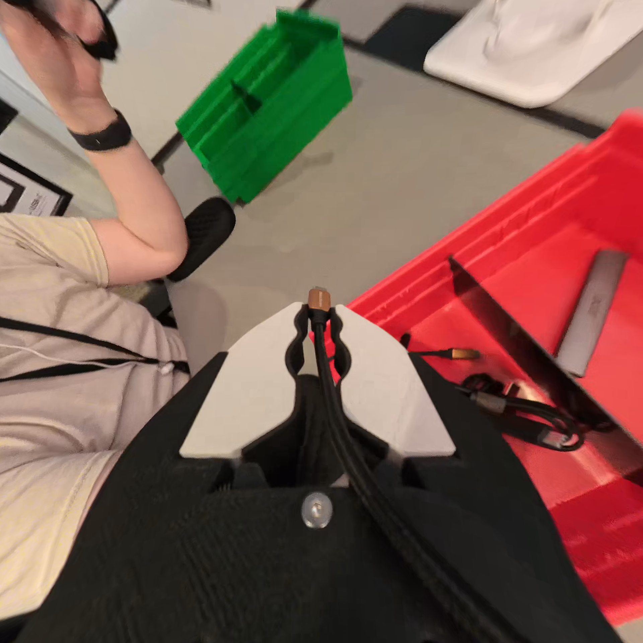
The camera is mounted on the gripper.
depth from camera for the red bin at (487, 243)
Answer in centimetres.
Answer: 23.6 cm.
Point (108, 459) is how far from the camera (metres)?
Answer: 0.249 m.
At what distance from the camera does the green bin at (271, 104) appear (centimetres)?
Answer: 40.6 cm.
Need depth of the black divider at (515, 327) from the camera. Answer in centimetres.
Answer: 19.8 cm.
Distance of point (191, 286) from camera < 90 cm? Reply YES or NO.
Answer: YES.
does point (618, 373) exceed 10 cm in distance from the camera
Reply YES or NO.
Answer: YES.
